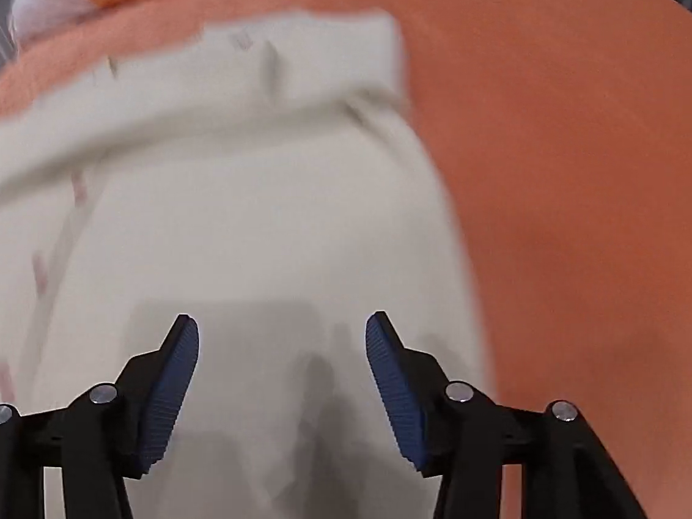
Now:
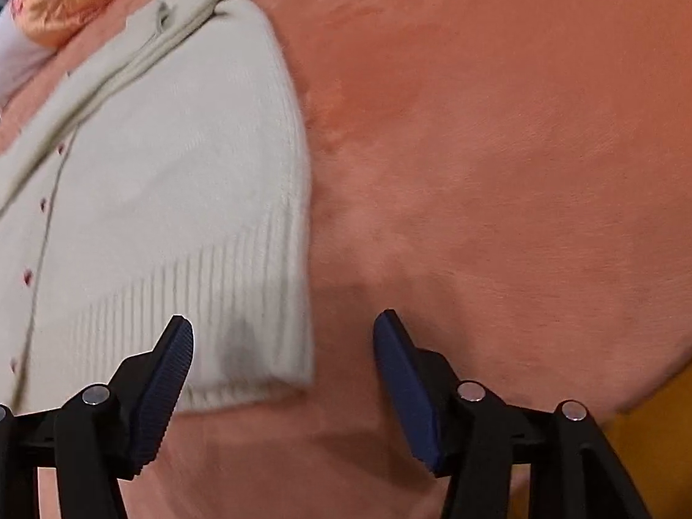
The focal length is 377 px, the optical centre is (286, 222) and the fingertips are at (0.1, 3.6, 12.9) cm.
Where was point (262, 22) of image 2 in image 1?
[431, 177]
